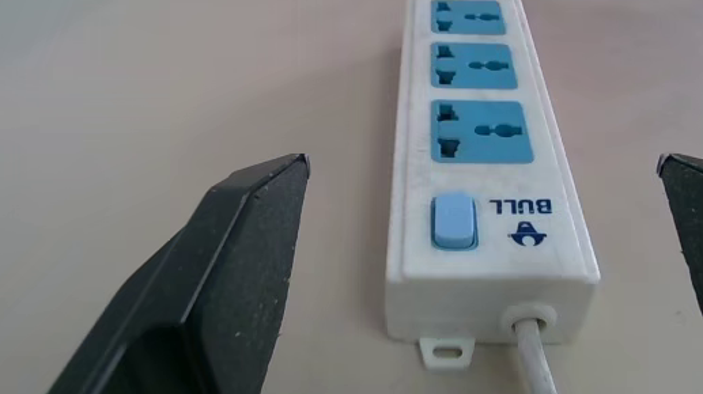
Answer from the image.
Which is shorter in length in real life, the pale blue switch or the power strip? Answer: the pale blue switch
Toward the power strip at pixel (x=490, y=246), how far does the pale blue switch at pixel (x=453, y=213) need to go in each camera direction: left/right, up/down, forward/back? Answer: 10 mm to the right, then 8 mm down, then 4 mm back
